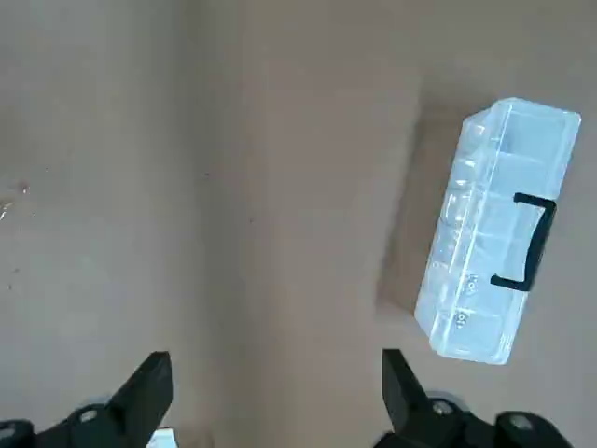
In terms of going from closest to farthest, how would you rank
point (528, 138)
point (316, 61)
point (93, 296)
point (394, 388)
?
point (394, 388), point (528, 138), point (316, 61), point (93, 296)

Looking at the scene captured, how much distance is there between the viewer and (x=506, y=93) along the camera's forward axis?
568 mm

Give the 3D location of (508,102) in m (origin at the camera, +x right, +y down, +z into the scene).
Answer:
(0.263, -0.155, 0.451)

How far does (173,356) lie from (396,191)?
47.0 centimetres

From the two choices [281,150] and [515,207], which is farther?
[281,150]

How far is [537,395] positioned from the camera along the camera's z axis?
0.653 metres

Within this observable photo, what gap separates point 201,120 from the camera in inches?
22.13

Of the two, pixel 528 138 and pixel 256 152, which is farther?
pixel 256 152

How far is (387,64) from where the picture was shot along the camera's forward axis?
0.557 meters

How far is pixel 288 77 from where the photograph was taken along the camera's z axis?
1.823 ft

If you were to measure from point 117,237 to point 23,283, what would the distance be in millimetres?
177

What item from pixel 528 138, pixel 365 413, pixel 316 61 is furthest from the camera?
pixel 365 413

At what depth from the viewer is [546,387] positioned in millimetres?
651

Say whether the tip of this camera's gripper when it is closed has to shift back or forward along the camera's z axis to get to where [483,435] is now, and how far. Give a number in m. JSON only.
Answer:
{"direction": "back", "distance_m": 0.063}

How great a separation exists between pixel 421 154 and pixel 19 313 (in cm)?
71.6

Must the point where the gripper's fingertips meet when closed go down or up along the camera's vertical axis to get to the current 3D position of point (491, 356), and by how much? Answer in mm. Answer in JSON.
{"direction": "down", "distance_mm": 132}

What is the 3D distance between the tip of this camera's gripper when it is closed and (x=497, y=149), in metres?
0.429

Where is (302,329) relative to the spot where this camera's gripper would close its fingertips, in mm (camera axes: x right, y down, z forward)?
(14, 125, 465)

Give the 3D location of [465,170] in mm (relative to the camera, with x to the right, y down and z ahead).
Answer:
(242, -80, 523)

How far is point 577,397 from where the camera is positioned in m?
0.655

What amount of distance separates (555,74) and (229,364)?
2.348ft

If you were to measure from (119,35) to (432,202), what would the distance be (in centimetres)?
55.1

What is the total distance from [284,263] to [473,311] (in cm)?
29.3

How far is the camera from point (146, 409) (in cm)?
11.7

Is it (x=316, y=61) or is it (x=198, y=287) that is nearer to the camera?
(x=316, y=61)

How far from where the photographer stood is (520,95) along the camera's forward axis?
0.569m

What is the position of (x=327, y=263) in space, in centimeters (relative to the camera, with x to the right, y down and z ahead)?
(4.7, 6.3, 60.4)
